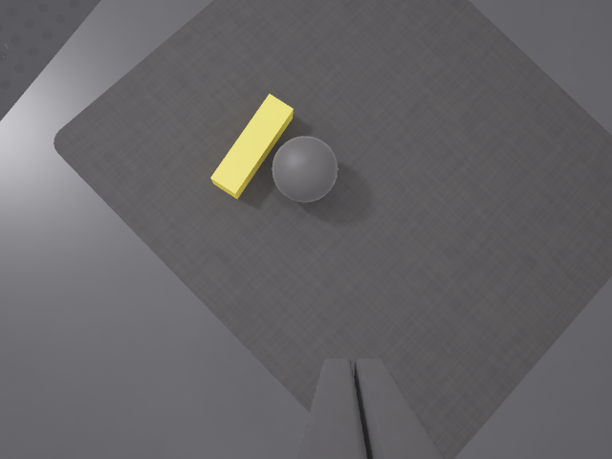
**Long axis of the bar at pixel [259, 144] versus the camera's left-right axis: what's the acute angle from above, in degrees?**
57°

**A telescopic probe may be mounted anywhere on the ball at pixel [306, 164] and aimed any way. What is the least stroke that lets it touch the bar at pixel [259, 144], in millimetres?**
10 millimeters

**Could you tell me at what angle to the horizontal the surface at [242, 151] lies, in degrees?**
0°

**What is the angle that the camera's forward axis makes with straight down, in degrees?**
9°

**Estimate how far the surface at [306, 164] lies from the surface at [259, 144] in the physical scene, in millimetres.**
50 millimeters

